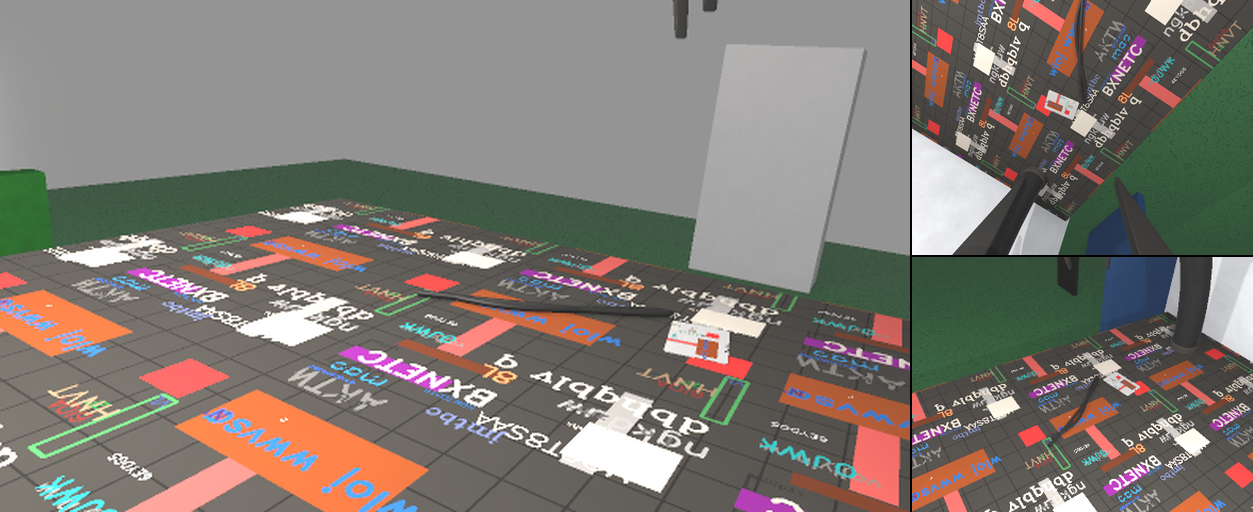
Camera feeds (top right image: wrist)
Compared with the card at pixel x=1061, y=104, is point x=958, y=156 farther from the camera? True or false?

true

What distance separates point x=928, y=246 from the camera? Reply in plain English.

The depth of point x=928, y=246 is 41.2 centimetres.

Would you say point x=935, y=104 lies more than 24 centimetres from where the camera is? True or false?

true

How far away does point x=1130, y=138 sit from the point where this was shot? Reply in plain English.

Point x=1130, y=138 appears at a camera distance of 44.3 centimetres.

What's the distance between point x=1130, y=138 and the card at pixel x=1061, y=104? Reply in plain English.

In the real scene, point x=1130, y=138 and the card at pixel x=1061, y=104 are separated by 20.3 centimetres, point to point.

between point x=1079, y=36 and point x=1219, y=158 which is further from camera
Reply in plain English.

Between point x=1079, y=36 and point x=1219, y=158, the object deeper in the scene is point x=1219, y=158.

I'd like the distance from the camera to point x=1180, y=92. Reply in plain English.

The camera is separated from point x=1180, y=92 by 37.1 centimetres.

